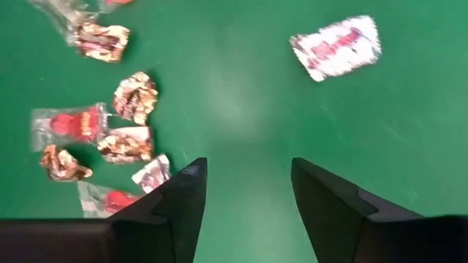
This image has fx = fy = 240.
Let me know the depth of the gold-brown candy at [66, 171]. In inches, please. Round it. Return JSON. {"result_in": 8}
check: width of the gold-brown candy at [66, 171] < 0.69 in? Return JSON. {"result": false}
